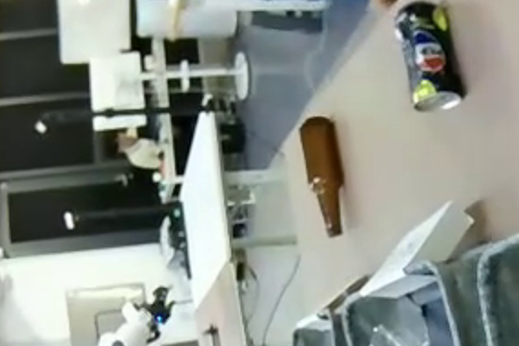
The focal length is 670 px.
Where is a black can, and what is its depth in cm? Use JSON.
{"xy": [423, 20], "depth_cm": 67.8}
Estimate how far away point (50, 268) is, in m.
5.65
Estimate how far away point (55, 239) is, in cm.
571.2
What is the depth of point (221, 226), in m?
2.25
